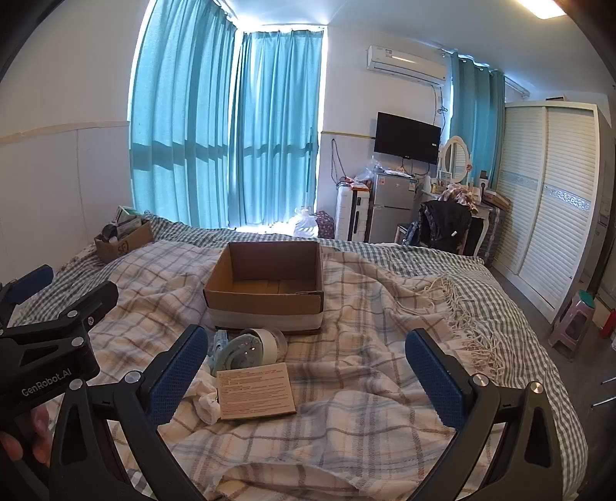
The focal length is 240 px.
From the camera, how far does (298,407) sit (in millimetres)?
288

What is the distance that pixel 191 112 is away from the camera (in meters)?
1.37

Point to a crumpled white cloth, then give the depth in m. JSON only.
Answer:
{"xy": [206, 401], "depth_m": 0.255}

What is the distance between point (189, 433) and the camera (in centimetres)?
22.8

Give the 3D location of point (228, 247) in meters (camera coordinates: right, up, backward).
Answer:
(-0.186, 0.027, -0.544)

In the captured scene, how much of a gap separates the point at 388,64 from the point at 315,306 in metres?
2.55

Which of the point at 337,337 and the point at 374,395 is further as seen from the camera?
the point at 337,337

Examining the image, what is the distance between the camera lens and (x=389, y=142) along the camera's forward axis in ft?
6.97

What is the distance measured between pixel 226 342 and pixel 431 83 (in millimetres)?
2950

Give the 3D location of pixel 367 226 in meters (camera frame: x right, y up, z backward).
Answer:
(0.571, 0.305, -2.193)

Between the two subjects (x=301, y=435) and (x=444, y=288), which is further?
(x=444, y=288)

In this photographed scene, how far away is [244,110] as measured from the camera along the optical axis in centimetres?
215.6

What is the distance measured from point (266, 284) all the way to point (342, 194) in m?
1.69

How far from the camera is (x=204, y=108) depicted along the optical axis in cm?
150.7

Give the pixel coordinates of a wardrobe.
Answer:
[554, 200]

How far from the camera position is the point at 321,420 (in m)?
0.24

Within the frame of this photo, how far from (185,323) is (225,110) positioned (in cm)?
225.8

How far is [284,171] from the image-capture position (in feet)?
8.13

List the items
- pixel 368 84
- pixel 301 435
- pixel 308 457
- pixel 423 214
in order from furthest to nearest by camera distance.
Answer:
pixel 368 84, pixel 423 214, pixel 301 435, pixel 308 457
